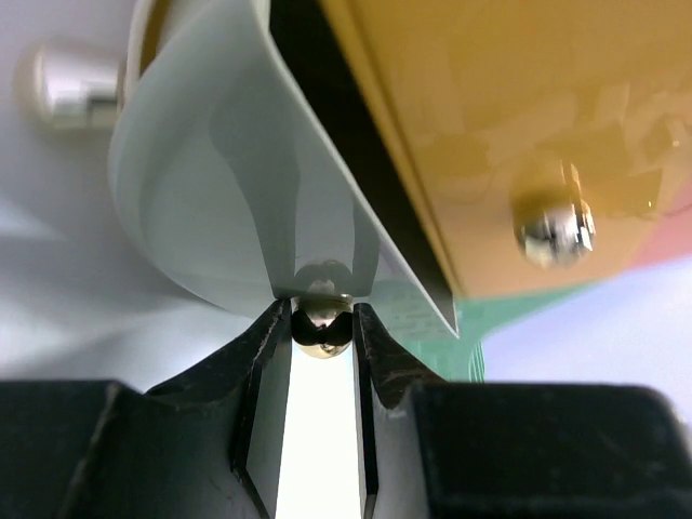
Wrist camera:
Can you tell me whether the surface at x=361, y=255 or the surface at x=673, y=324 is closer to the camera? Answer in JSON.
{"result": "surface at x=361, y=255"}

Which of these is closer to the viewer: the surface at x=224, y=444 or the surface at x=64, y=152? Answer in JSON.
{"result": "surface at x=224, y=444"}

How far does the surface at x=102, y=336 lie from the point of view of this shot in cm? Answer in JSON.
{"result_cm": 12.9}

Please compute the straight-line distance between the surface at x=673, y=324 and the surface at x=205, y=279. (in cm) Answer in JSON.
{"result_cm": 82.1}

